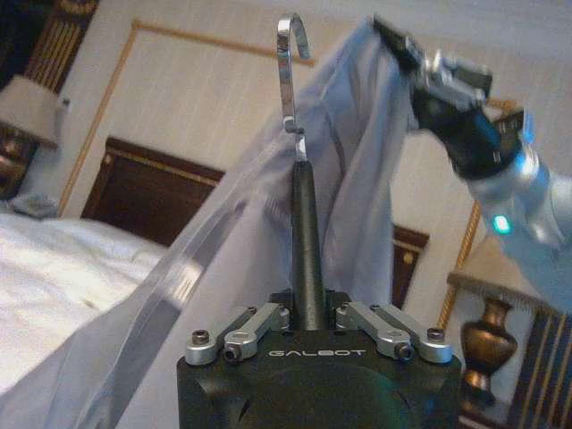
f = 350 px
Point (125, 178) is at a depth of 2.13m.
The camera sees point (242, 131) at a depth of 2.09m.
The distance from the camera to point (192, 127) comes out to 2.16m.
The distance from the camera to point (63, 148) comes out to 2.32m.
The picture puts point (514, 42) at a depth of 1.85m.
